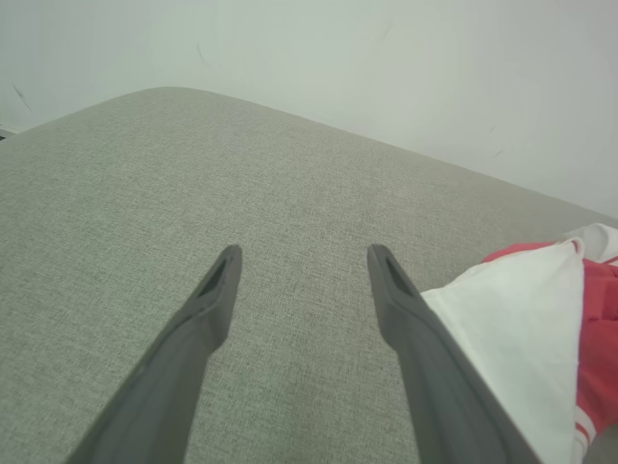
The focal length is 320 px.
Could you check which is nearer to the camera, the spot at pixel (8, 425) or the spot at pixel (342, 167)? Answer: spot at pixel (8, 425)
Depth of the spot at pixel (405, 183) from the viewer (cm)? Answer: 33.8
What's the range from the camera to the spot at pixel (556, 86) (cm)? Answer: 51.3
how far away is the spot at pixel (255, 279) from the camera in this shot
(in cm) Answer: 20.1
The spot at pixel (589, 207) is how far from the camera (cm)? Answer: 60.1
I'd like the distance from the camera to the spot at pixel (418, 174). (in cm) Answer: 37.0
